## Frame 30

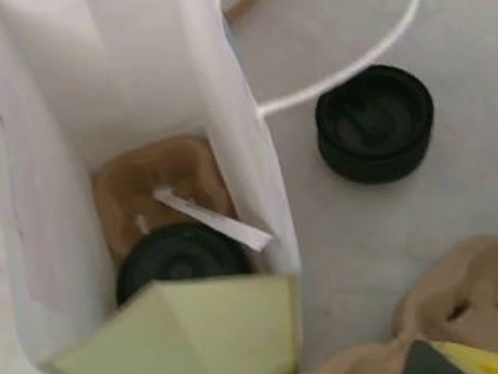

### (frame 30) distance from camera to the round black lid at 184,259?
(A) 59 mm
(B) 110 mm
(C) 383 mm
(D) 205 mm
(C) 383 mm

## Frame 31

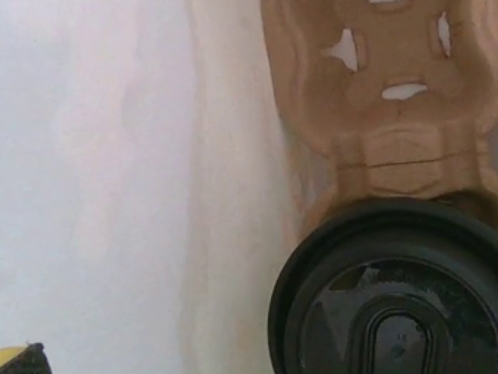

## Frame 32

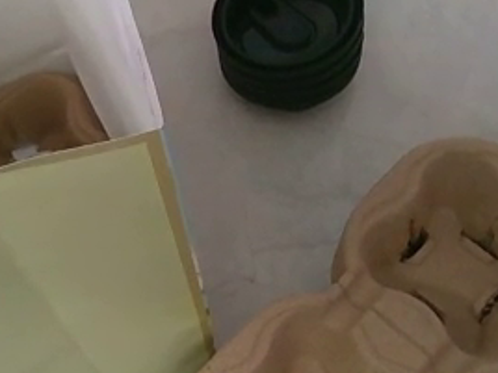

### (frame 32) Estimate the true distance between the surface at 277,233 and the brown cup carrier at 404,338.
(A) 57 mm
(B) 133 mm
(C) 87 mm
(B) 133 mm

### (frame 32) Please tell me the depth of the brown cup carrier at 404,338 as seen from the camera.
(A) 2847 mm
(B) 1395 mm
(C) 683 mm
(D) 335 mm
(D) 335 mm

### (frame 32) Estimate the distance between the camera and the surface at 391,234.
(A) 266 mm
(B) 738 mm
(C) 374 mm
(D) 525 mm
(C) 374 mm

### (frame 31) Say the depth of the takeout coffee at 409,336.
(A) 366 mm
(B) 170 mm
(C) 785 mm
(B) 170 mm

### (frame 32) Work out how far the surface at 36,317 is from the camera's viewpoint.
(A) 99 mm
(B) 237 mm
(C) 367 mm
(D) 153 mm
(B) 237 mm

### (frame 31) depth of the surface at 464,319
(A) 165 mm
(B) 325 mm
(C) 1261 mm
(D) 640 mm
(A) 165 mm

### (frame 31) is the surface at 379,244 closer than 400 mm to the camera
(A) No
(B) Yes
(B) Yes

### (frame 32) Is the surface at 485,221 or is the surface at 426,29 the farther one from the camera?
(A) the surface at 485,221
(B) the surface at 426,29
(B) the surface at 426,29

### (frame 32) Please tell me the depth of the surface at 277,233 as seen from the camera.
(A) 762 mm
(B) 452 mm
(B) 452 mm

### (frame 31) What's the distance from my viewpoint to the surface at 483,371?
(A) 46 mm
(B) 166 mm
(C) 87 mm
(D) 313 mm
(B) 166 mm

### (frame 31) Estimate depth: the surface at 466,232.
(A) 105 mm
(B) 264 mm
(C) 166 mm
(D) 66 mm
(C) 166 mm

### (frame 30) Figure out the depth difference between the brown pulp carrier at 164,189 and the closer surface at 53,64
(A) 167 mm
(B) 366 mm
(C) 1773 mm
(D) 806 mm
(A) 167 mm

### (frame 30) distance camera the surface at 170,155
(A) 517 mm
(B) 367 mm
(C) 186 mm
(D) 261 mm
(A) 517 mm

